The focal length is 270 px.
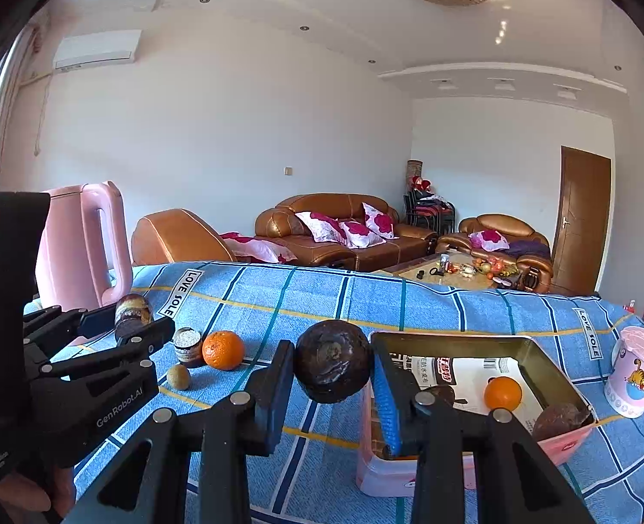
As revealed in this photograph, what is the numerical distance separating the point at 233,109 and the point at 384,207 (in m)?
2.25

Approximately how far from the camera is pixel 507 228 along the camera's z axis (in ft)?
9.67

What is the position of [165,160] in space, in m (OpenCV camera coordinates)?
(-1.298, -0.859, 1.813)

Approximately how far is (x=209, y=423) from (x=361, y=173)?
11.997 feet

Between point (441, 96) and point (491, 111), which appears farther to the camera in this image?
point (441, 96)

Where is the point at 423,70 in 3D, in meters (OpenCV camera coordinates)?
(1.400, -2.737, 2.819)

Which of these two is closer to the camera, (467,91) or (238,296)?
(238,296)

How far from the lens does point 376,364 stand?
4.03 inches

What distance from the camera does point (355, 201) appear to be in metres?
3.12

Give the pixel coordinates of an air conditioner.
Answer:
[97,51]

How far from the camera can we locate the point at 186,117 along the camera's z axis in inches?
71.79

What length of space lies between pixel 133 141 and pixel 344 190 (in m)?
2.49

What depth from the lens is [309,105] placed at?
2.66m

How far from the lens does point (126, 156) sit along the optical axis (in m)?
1.55

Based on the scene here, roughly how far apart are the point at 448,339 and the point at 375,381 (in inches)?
7.26

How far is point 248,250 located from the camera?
4.681 ft

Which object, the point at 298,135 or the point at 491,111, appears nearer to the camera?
the point at 298,135

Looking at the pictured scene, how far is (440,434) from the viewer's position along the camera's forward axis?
0.06 meters
